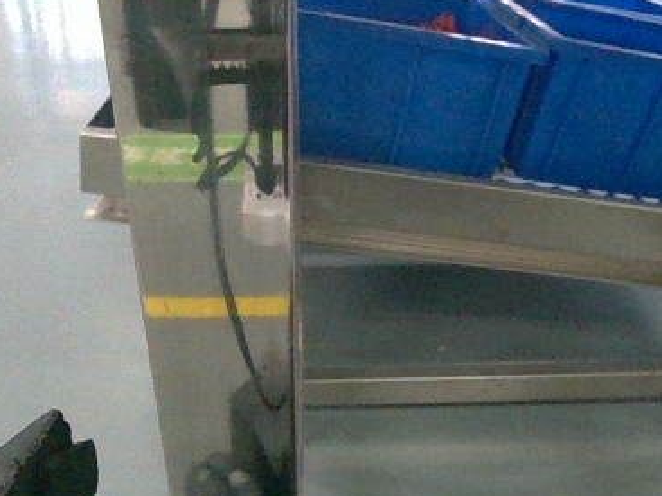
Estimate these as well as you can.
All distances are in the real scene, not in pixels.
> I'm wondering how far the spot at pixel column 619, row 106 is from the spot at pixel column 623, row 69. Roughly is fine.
5 centimeters
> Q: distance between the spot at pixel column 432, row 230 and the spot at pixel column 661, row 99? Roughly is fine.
31 centimeters
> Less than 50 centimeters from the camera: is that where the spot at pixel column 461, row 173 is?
no
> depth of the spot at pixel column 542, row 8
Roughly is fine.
113 centimeters
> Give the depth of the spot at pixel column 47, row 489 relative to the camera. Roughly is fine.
9 centimeters
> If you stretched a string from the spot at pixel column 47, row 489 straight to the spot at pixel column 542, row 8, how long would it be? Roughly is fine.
118 centimeters
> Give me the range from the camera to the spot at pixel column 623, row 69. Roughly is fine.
83 centimeters
